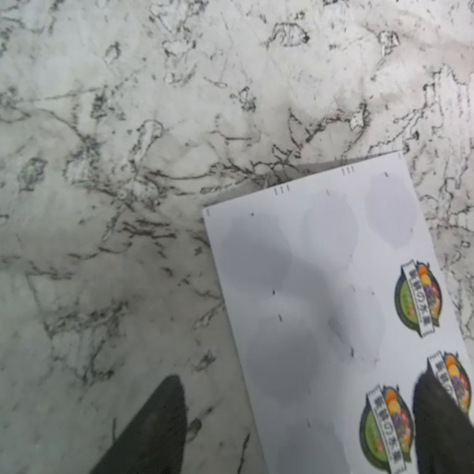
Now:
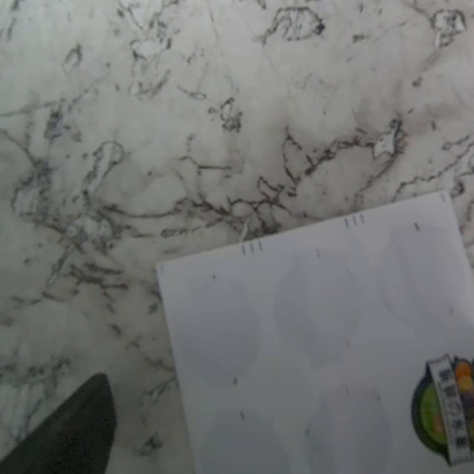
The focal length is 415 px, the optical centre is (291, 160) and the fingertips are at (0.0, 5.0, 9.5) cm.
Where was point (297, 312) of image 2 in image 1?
[316, 236]
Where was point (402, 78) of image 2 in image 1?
[364, 75]
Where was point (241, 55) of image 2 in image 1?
[251, 55]
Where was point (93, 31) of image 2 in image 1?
[129, 32]
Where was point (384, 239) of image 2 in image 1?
[367, 183]
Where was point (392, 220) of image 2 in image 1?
[371, 170]
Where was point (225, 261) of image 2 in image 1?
[261, 201]
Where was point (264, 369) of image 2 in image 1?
[295, 280]
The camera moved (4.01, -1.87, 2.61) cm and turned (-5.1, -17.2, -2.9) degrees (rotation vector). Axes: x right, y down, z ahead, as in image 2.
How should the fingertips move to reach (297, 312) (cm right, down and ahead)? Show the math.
Same point in image 1: (316, 236)
Lens distortion: small
Without the rotation = (316, 236) rotated by (5.1, 17.2, 2.9) degrees = (443, 206)
Parallax in x = 443 − 297 = 146 px
Pixels from centre = 443 − 291 = 152 px
Depth = (focal length × move right − pixels from centre × move ahead) ÷ parallax = (415 × 4.01 − 152 × 2.61) ÷ 146 = (1664.15 − 396.72) ÷ 146 = 1267.43 ÷ 146 = 8.7 cm
Right of the camera ≈ 0.1 cm
Down from the camera ≈ 3.0 cm
Offset = (right, down, depth) − fingertips = (0.1, 3.0, 8.7) − (0.0, 5.0, 9.5) = (0.1, -2.0, -0.8) cm
If I closed now, would that point be between the fingertips? no
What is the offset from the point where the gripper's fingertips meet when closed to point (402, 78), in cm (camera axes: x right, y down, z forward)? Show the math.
Same point in image 1: (364, 75)
Lens distortion: small
Without the rotation = (364, 75) rotated by (5.1, 17.2, 2.9) degrees = (514, 31)
Parallax in x = 514 − 402 = 112 px
Pixels from centre = 514 − 291 = 223 px
Depth = (focal length × move right − pixels from centre × move ahead) ÷ parallax = (415 × 4.01 − 223 × 2.61) ÷ 112 = (1664.15 − 582.03) ÷ 112 = 1082.12 ÷ 112 = 9.7 cm
Right of the camera = (x − centre x) × depth ÷ focal length = (402 − 291) × 9.7 ÷ 415 = 2.6 cm
Down from the camera = (y − centre y) × depth ÷ focal length = (78 − 160) × 9.7 ÷ 415 = -1.9 cm
Offset = (right, down, depth) − fingertips = (2.6, -1.9, 9.7) − (0.0, 5.0, 9.5) = (2.6, -6.9, 0.2) cm
If I closed now, would that point be between the fingertips? no
